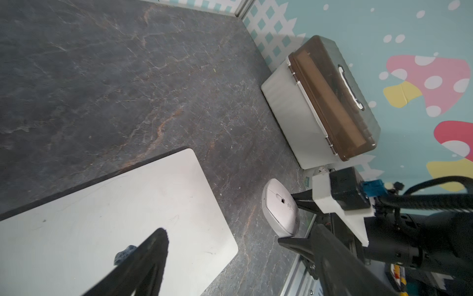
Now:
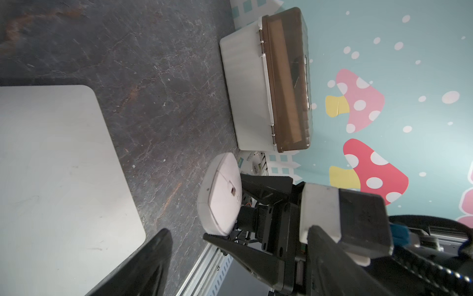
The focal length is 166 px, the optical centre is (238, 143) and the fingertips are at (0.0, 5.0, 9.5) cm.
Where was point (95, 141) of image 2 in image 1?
[198, 180]
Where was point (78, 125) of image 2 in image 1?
[189, 171]
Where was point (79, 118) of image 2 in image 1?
[189, 167]
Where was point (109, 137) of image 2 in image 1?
[204, 176]
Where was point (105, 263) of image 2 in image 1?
[215, 264]
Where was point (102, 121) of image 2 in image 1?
[199, 167]
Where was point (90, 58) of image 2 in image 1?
[188, 132]
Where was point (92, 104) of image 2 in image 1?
[193, 158]
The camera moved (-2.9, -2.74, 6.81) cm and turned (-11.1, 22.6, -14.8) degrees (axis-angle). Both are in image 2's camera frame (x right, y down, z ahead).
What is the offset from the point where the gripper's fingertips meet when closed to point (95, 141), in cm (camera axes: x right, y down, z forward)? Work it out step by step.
Match in image 1: (198, 180)
Lens distortion: small
Without the rotation = (198, 180) rotated by (11.1, -22.6, 14.8) degrees = (113, 128)
Shift in x = 113 − 95 = 18 px
Pixels from centre = 113 − 238 = -125 px
Depth = (focal length × move right − pixels from centre × move ahead) / shift = (166 × (-2.9) − (-125) × 6.81) / 18 = (-481.4 − (-851.25)) / 18 = 369.85 / 18 = 20.5 cm
Right of the camera = (x − centre x) × depth / focal length = (95 − 238) × 20.5 / 166 = -17.7 cm
Down from the camera = (y − centre y) × depth / focal length = (141 − 143) × 20.5 / 166 = -0.2 cm
From the fingertips = (right, down, depth) − fingertips = (-17.7, -0.2, 20.5) − (0.0, 5.0, 9.5) = (-17.7, -5.2, 11.0) cm
Between the fingers? no
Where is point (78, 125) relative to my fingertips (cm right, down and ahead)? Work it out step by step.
Match in image 1: (189, 171)
Lens distortion: small
Without the rotation = (189, 171) rotated by (11.1, -22.6, 14.8) degrees = (102, 115)
Shift in x = 102 − 78 = 24 px
Pixels from centre = 102 − 238 = -136 px
Depth = (focal length × move right − pixels from centre × move ahead) / shift = (166 × (-2.9) − (-136) × 6.81) / 24 = (-481.4 − (-926.16)) / 24 = 444.76 / 24 = 18.5 cm
Right of the camera ≈ -18.0 cm
Down from the camera ≈ -1.9 cm
From the fingertips = (right, down, depth) − fingertips = (-18.0, -1.9, 18.5) − (0.0, 5.0, 9.5) = (-18.0, -6.9, 9.0) cm
Between the fingers? no
